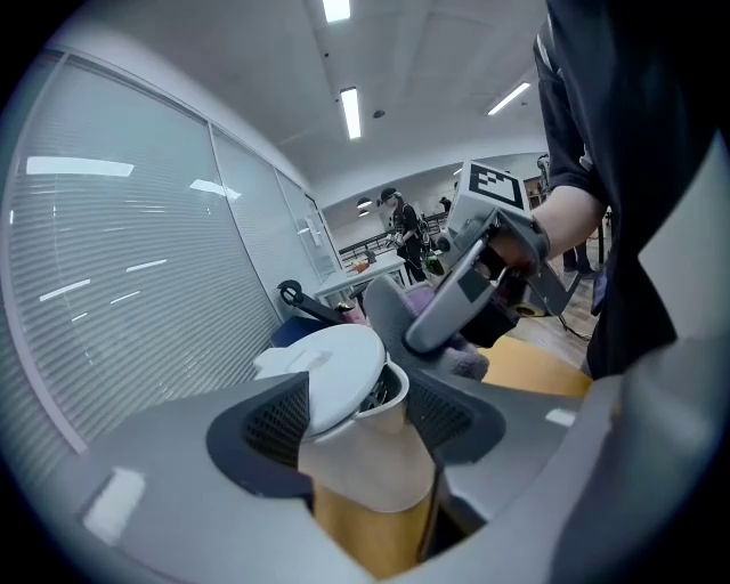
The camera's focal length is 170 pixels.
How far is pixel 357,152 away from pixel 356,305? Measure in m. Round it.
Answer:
3.96m.
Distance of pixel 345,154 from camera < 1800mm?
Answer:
No.
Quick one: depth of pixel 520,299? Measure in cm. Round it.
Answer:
12cm.
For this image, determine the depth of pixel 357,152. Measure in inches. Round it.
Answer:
135in.
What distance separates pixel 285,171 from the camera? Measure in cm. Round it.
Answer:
224cm.
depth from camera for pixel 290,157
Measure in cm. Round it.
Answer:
273cm.
